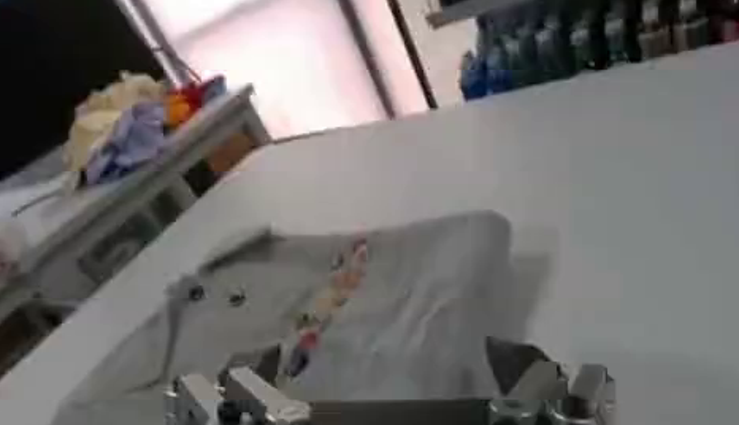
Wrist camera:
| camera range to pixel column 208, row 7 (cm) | 262 |
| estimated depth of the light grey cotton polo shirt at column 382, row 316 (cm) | 30 |
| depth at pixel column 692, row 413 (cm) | 19 |
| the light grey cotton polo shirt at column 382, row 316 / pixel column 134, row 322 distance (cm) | 29 |
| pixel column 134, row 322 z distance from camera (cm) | 48 |
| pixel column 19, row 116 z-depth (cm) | 117 |
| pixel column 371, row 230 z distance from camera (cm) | 41 |
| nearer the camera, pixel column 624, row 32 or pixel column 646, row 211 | pixel column 646, row 211 |
